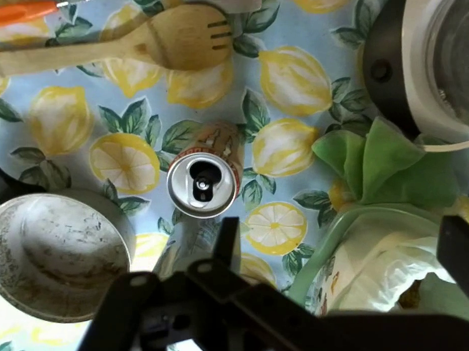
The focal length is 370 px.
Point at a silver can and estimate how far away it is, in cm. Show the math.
Position in the image: (205, 170)
Edges: (170, 166), (242, 172)
Size in the image = sqrt((242 - 170)^2 + (172 - 166)^2) = 72 px
Actual size: about 5.5 cm
Distance from the camera = focal length * actual size / size in the image = 370 * 5.5 / 72 = 28.3 cm
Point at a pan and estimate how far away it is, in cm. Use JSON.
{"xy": [57, 236], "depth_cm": 45.8}
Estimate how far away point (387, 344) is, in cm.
8.6
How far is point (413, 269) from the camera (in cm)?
25.5
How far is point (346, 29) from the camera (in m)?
0.397
